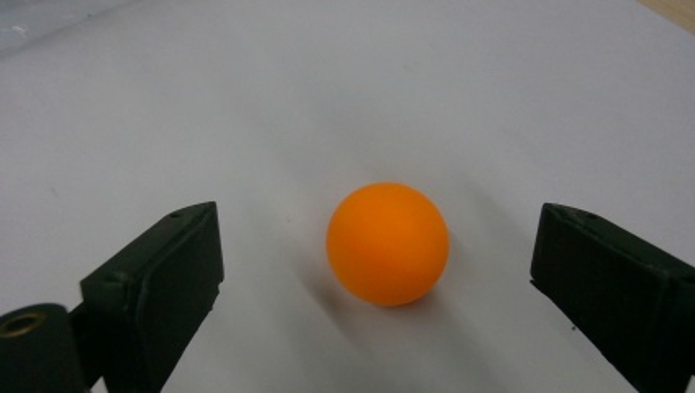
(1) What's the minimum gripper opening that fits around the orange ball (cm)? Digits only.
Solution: 3.9
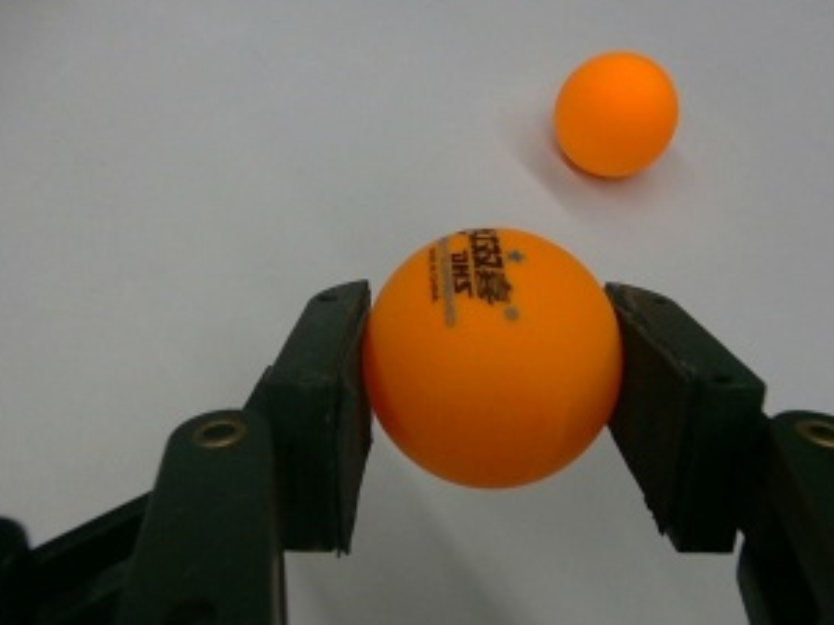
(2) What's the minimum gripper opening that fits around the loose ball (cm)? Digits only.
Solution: 3.9
